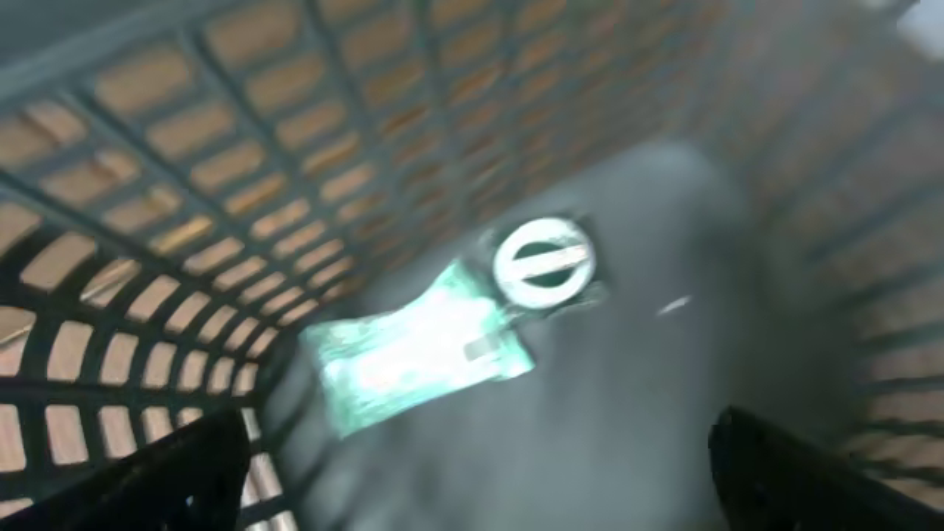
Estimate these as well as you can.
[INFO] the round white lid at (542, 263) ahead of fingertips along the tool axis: 206 mm
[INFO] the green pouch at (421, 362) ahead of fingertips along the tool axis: 163 mm
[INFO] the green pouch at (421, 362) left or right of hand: left
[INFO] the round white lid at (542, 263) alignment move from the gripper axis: 42 mm right; 61 mm down
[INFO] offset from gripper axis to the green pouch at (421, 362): 33 mm left; 107 mm down
